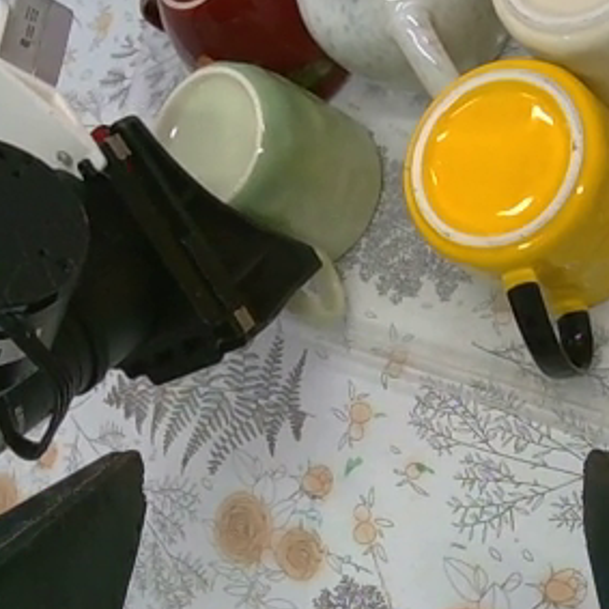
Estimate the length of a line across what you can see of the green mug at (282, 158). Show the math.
Actual span ≈ 11.2 cm
Edges: (209, 65), (351, 247)
Span in the image = √((351 - 209)² + (247 - 65)²) = 231 px
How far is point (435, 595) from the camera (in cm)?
40.3
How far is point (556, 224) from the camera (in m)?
0.304
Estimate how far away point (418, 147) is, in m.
0.336
